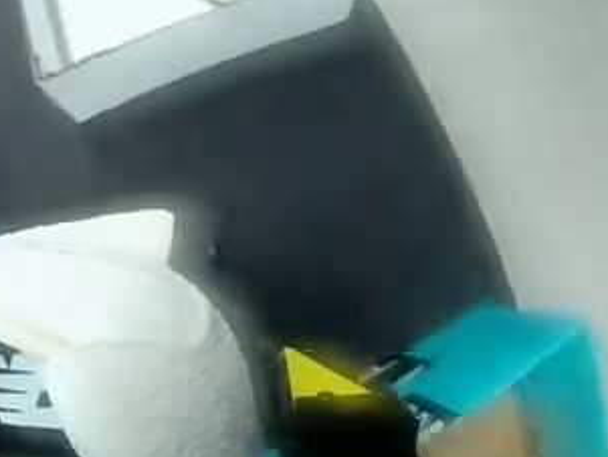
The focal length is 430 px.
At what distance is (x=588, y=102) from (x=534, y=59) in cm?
5.7

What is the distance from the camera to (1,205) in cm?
34.3

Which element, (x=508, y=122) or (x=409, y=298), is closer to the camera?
(x=508, y=122)

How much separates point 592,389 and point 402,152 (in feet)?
0.907

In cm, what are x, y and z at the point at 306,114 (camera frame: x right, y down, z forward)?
(0.3, -10.7, 39.1)

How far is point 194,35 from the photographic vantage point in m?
0.310

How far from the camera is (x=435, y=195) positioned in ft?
1.322

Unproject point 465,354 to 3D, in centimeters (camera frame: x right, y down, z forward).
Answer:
(12.8, 9.9, 30.8)

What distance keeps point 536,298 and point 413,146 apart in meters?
0.207

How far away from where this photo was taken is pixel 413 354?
1.192ft

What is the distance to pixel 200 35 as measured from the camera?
315mm

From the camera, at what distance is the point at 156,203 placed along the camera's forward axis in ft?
1.198

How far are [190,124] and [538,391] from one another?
42.0 cm

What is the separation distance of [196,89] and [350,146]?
155 millimetres

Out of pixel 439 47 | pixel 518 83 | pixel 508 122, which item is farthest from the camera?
pixel 439 47

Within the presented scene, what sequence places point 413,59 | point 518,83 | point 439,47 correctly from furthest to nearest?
point 413,59, point 439,47, point 518,83

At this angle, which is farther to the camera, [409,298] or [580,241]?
[409,298]

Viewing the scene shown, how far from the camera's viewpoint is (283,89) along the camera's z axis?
39.0 cm

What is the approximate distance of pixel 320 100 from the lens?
1.293ft

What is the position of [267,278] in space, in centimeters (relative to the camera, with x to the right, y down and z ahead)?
(-3.2, 4.4, 37.5)

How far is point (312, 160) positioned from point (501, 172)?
18.7 centimetres

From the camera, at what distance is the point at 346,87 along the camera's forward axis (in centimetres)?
39.9

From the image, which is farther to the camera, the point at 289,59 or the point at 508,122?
the point at 289,59
